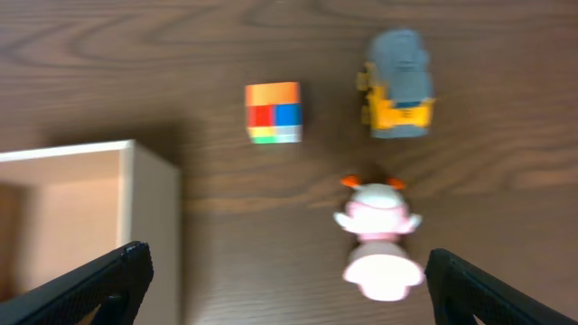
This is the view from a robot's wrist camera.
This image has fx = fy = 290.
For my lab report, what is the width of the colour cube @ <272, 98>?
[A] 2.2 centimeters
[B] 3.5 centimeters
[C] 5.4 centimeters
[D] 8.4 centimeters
[C]

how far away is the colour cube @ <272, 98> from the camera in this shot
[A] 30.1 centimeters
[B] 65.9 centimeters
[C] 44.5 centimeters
[A]

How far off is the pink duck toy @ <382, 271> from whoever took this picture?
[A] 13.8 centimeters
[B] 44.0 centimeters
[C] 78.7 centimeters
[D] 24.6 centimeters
[D]

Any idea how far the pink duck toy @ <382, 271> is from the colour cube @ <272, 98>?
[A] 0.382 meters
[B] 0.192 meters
[B]

